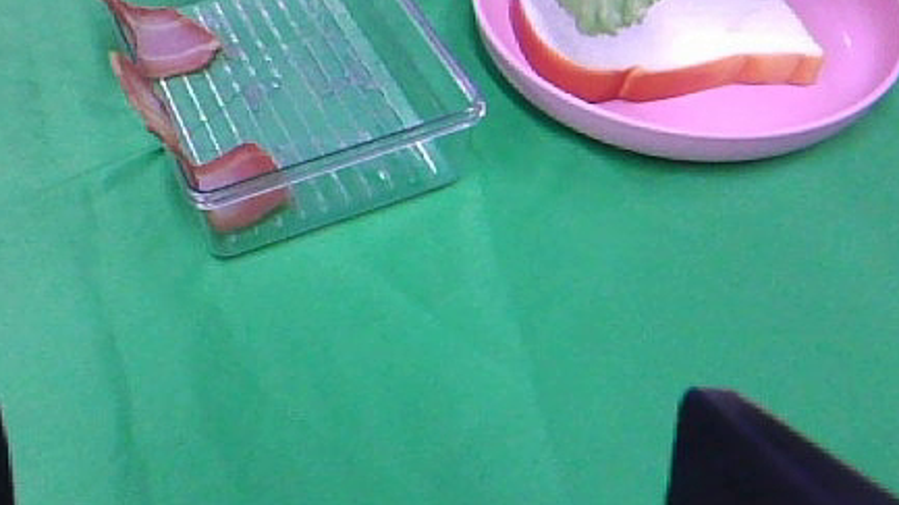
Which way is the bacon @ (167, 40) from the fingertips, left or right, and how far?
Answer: Left by 8.2 cm.
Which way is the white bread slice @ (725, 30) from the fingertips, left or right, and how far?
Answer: Right by 19.3 cm.
